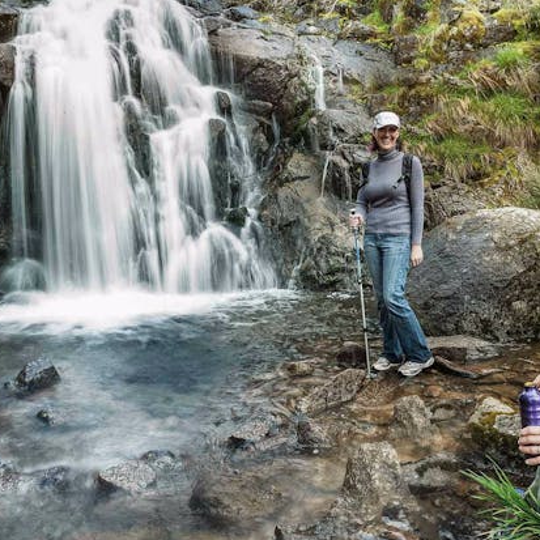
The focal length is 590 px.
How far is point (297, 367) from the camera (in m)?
6.719
